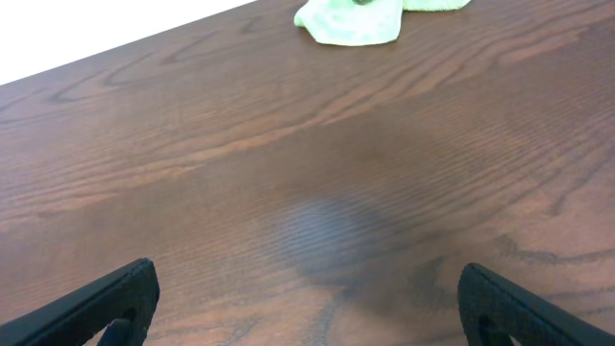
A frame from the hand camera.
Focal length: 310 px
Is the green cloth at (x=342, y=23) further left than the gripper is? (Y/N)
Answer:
N
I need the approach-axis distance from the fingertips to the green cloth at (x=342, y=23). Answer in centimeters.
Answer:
41.9 cm
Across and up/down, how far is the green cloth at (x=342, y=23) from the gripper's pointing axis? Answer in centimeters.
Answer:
right 5.1 cm; up 8.0 cm
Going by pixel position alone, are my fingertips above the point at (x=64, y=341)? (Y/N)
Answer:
Y
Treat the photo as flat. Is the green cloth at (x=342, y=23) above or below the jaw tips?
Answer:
above
